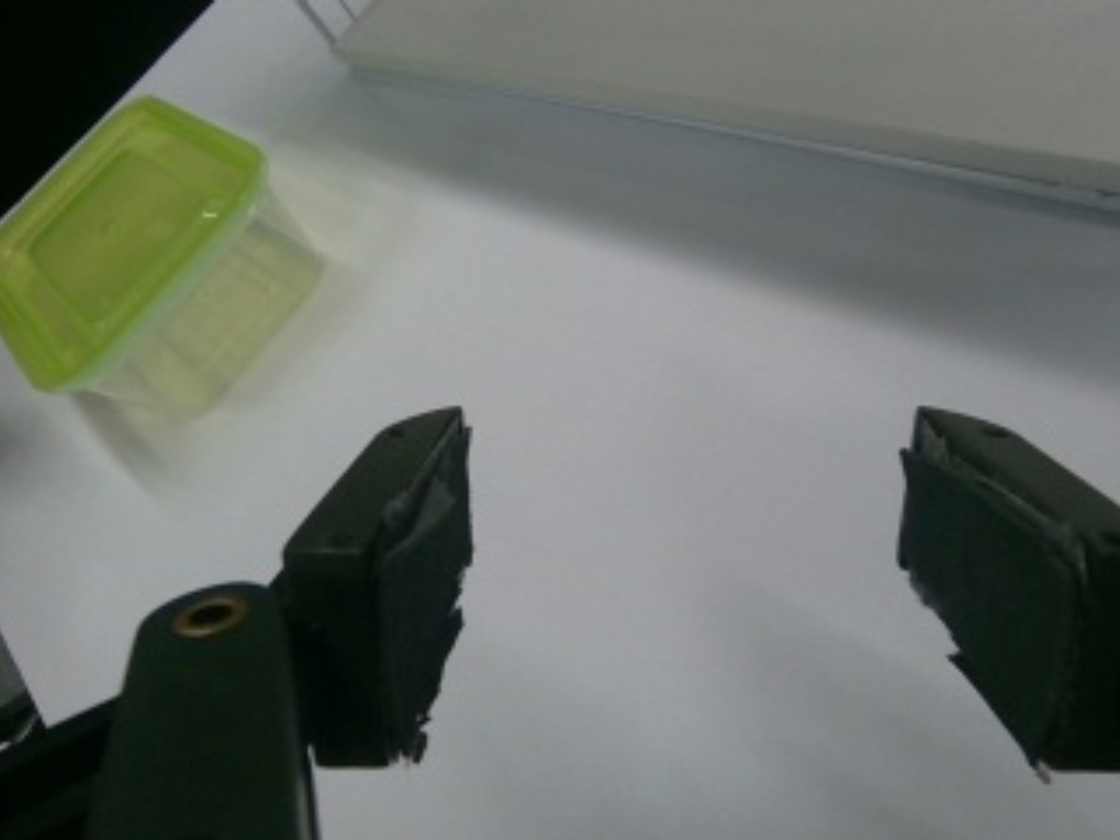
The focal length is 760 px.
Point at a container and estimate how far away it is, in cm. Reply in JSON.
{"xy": [141, 274], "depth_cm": 26.2}
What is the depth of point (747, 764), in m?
0.162
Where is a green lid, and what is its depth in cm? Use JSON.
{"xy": [85, 264], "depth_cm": 28.6}
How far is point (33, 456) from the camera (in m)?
0.324
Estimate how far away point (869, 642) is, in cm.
16.4
